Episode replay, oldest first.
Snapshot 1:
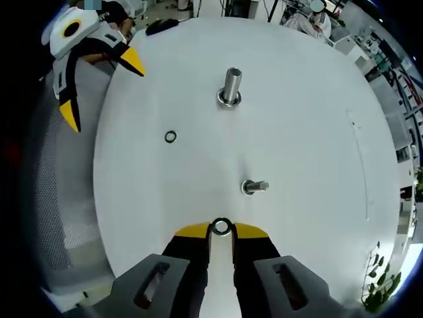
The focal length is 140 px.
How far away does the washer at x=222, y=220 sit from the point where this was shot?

119 millimetres

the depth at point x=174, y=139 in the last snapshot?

188 millimetres

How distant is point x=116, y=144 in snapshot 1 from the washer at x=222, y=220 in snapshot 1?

195 millimetres

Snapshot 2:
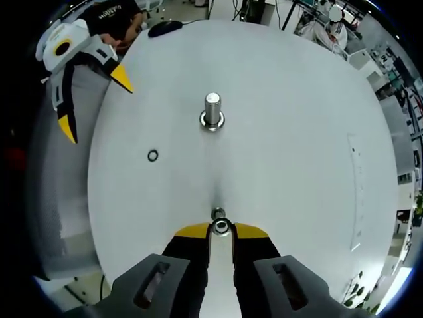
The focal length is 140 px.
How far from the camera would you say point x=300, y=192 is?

189 millimetres

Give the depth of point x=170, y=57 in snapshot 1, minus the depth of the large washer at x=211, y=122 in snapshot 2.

47 millimetres

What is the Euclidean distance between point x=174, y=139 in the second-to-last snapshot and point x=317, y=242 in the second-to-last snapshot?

286 millimetres

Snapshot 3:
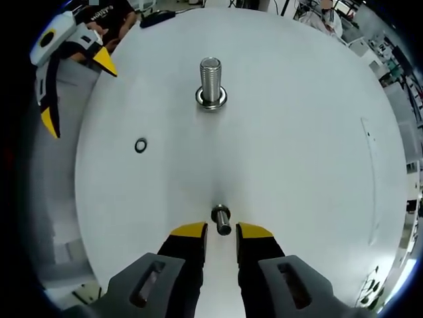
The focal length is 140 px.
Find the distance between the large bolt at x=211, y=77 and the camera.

111 millimetres

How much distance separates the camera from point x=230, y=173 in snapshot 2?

195 millimetres

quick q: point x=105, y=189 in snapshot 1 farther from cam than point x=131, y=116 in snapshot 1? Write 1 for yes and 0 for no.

0

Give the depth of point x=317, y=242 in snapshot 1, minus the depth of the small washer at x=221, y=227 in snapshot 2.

38 millimetres

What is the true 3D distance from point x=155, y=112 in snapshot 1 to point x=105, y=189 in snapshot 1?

146 millimetres

